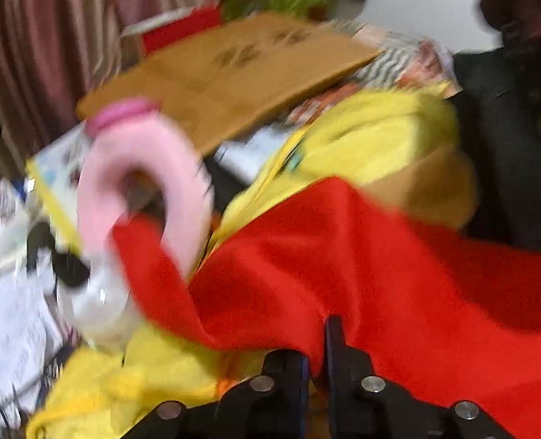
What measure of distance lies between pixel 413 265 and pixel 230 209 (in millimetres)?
191

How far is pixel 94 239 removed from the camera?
303 mm

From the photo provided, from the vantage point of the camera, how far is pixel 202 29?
693mm

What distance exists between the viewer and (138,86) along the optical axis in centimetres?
46.0

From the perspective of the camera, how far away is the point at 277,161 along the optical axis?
0.295m

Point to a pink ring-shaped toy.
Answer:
[144,179]

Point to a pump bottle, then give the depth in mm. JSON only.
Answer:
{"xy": [90, 306], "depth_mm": 187}

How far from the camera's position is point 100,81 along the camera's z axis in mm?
1008

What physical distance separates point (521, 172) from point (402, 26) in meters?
1.423

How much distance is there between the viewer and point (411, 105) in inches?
10.23

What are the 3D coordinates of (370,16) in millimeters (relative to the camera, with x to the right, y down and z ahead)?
(448, -1045, 1210)

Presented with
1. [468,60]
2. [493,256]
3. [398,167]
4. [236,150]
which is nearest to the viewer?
[493,256]

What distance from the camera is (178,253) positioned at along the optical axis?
28.0 cm

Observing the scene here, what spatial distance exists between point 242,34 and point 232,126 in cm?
31.3

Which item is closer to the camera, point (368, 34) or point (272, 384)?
point (272, 384)

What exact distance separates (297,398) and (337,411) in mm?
12

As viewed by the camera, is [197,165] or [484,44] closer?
[197,165]

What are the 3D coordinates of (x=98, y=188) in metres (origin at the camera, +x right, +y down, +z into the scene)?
(-0.196, -0.039, 0.302)

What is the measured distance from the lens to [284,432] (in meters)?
0.062
